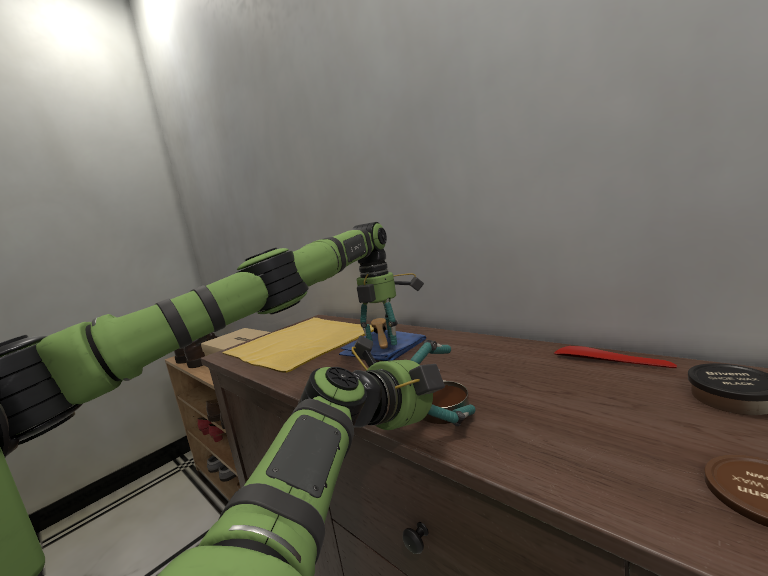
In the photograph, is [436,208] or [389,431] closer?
[389,431]

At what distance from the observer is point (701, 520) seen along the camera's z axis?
306mm

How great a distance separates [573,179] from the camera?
63.5 centimetres

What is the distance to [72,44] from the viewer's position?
5.272 feet

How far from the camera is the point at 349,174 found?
1.013 meters

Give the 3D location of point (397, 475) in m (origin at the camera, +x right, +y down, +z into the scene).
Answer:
(0.020, 0.277, 0.514)

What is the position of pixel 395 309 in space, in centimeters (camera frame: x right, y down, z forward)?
(3.4, 6.3, 102.0)

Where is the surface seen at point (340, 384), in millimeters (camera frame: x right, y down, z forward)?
(-44, 97, 349)

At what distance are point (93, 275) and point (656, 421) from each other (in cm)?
215.2

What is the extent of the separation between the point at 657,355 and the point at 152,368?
2150 mm

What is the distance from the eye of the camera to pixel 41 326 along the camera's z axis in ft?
5.087

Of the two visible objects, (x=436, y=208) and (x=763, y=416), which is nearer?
(x=763, y=416)

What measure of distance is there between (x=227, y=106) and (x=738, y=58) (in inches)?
58.10

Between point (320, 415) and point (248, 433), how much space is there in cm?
73.6

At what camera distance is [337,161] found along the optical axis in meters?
1.033

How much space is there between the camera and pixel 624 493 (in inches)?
13.56

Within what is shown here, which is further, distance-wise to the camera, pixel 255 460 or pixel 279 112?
pixel 279 112

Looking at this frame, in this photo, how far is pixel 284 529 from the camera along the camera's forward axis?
0.195 metres

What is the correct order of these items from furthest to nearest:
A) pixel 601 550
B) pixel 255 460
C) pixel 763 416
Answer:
pixel 255 460 > pixel 763 416 > pixel 601 550

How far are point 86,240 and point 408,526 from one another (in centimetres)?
193.2

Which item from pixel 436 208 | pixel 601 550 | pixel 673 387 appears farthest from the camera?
pixel 436 208

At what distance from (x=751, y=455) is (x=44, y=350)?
29.53 inches

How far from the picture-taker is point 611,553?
32.2cm
